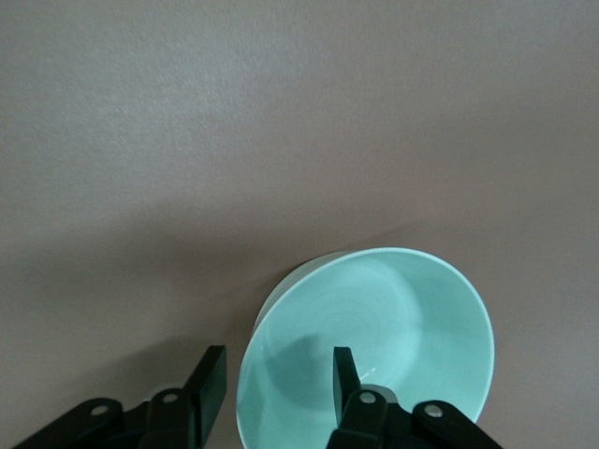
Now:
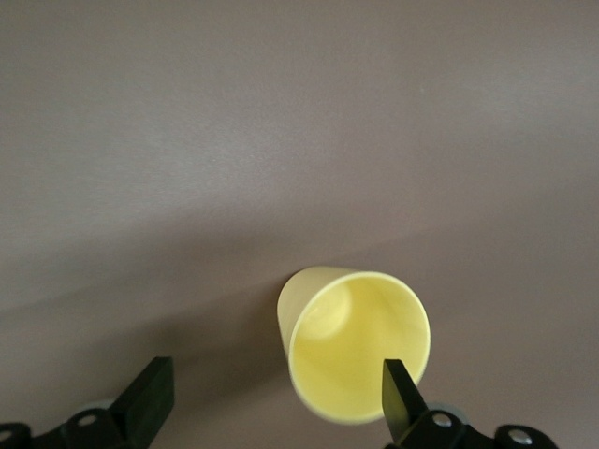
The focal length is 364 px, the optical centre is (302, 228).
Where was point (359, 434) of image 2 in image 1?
[314, 84]
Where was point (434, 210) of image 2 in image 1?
out of view
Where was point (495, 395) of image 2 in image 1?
[531, 69]
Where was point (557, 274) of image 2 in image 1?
out of view
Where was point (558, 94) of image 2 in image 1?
out of view
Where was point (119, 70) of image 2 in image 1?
out of view
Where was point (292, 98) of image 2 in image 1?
out of view
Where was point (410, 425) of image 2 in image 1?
on the gripper
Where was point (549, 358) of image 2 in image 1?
out of view
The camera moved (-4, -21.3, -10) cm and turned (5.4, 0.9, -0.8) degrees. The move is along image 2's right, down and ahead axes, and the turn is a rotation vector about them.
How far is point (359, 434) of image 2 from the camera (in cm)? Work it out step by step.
Match in image 1: (314, 84)
Lens distortion: small
Without the rotation = (314, 84) rotated by (-5.4, -0.9, 0.8) degrees = (310, 123)
Parallax in y = 123 - 434 = -311 px
Pixels from centre = 123 - 228 = -105 px
Depth = (focal length * move down - pixels from centre * move ahead) / parallax = (364 * (-21.3) - (-105) * (-10)) / (-311) = (-7753.2 - 1050) / (-311) = -8803.2 / (-311) = 28.3 cm
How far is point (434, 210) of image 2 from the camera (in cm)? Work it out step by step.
Match in image 1: out of view, so can't triangulate
Depth: about 28.4 cm
